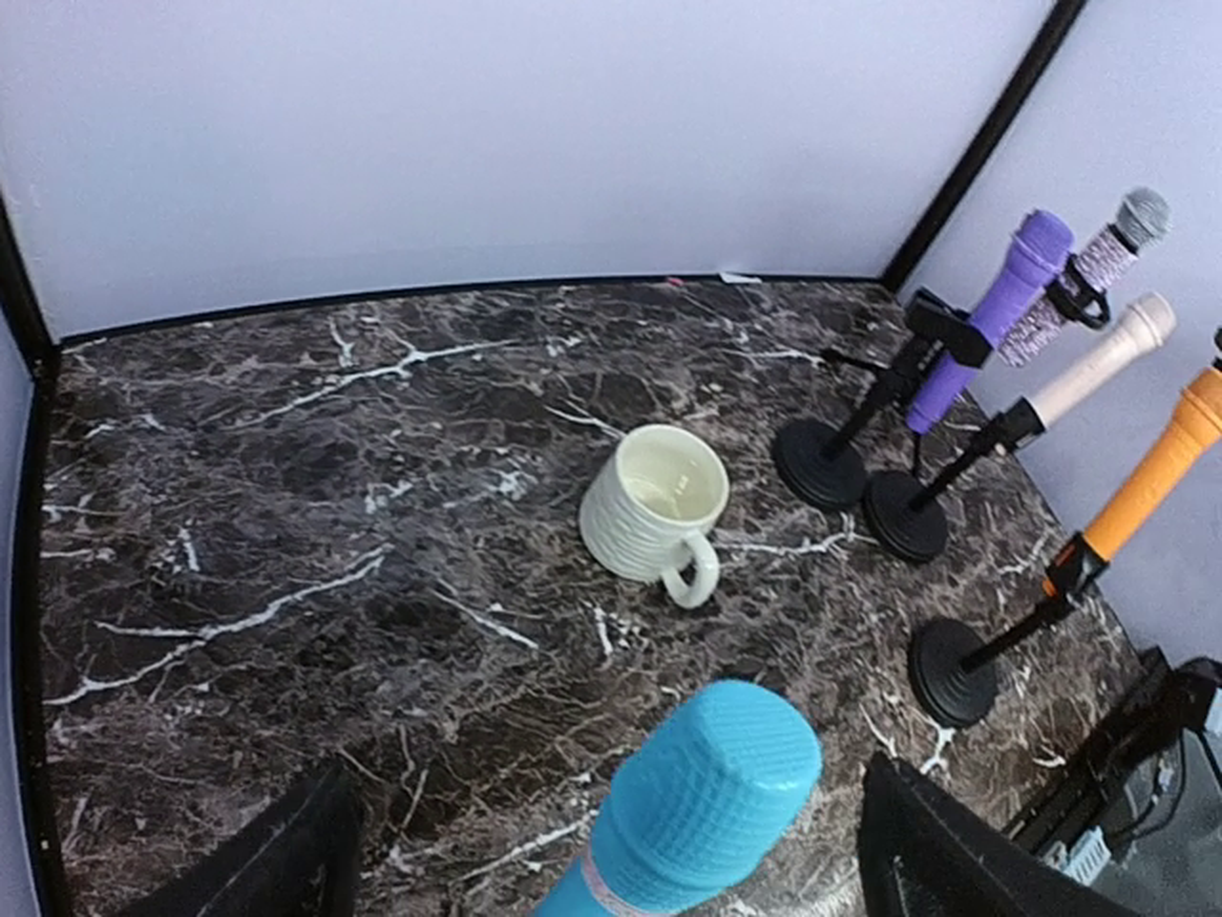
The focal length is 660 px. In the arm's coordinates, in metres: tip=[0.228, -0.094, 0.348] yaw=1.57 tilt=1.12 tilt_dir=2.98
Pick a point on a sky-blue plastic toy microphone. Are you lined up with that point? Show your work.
Sky-blue plastic toy microphone: at (718, 782)
Spot straight below the gripper: (446, 874)
Error right in the picture: about 0.034 m
Error up in the picture: about 0.011 m
Picture right, in the arm's axes = (cos(yaw), sin(yaw)) = (cos(1.57), sin(1.57)) = (0.001, 1.000)
Picture up, in the arm's axes = (-sin(yaw), cos(yaw)) = (-1.000, 0.001)
Move = error right * picture right + error up * picture up = 0.034 * (0.001, 1.000) + 0.011 * (-1.000, 0.001) = (-0.011, 0.034) m
New position = tip + move = (0.228, -0.094) + (-0.011, 0.034) = (0.217, -0.060) m
Distance to move = sqrt((-0.011)^2 + 0.034^2) = 0.036 m
Lined up (within 0.02 m)? 0.036 >= 0.02, so no
